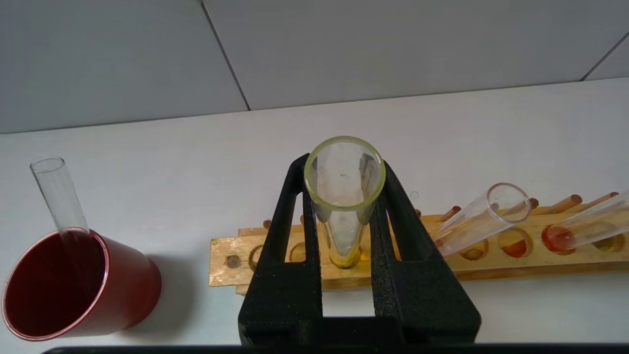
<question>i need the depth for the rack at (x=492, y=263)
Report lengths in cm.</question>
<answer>22.1</answer>
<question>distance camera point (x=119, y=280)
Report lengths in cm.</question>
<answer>24.7</answer>
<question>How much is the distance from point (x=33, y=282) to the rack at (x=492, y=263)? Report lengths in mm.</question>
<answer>347</answer>
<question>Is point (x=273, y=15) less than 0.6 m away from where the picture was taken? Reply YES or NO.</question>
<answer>YES.</answer>
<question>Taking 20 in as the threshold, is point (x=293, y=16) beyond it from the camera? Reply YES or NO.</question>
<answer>NO.</answer>
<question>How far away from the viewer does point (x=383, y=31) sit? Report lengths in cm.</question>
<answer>29.7</answer>
